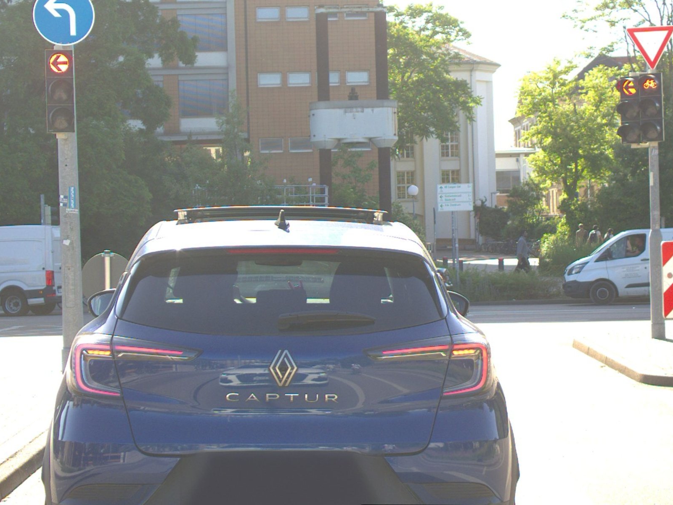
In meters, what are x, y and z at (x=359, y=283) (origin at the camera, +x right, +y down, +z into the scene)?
(0.08, 0.11, 5.30)

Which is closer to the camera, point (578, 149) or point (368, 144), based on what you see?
point (368, 144)

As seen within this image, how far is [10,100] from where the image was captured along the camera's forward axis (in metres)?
53.6

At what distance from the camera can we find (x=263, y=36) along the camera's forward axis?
3138 inches

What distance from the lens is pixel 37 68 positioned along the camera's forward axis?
51.9 meters

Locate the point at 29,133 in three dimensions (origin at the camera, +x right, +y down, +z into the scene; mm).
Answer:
(-11261, -4335, 52765)

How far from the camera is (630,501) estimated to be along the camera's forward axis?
8.04 metres

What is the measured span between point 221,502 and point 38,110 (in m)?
49.6

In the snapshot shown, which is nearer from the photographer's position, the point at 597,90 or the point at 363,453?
the point at 363,453

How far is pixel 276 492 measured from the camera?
16.5 ft

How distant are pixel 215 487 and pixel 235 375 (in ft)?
1.42

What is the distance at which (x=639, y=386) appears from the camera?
45.5ft

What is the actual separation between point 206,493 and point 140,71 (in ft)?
167

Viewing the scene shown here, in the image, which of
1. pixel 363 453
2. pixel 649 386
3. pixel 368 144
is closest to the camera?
pixel 363 453

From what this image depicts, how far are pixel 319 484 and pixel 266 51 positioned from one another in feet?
248

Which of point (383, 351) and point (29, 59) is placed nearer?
point (383, 351)

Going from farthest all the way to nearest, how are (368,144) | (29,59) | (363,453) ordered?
(368,144) → (29,59) → (363,453)

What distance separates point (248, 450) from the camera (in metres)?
4.94

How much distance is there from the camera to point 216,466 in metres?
4.98

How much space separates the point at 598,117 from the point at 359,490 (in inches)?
2867

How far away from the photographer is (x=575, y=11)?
6890 cm

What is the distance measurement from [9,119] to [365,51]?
30.7 metres

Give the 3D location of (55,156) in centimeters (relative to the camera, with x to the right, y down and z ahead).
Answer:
(-1014, -342, 5190)
